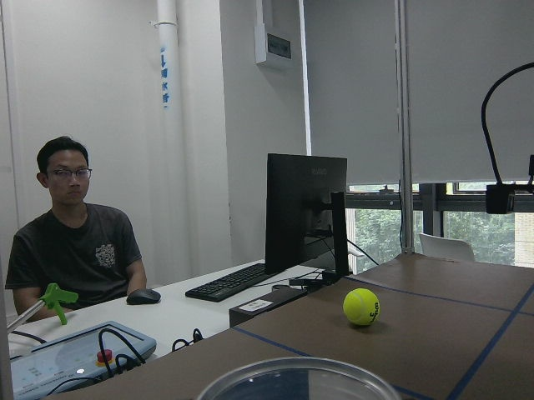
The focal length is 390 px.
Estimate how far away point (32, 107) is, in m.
2.133
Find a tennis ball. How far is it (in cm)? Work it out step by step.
Pixel: (360, 303)
Edge pixels: (361, 288), (361, 325)
Size in the image = 325 - 288 = 37 px
Real size: about 6.7 cm
Depth = focal length * real size / size in the image = 390 * 6.7 / 37 = 70.6 cm
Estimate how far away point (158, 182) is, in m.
2.593
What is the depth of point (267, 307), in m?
0.957
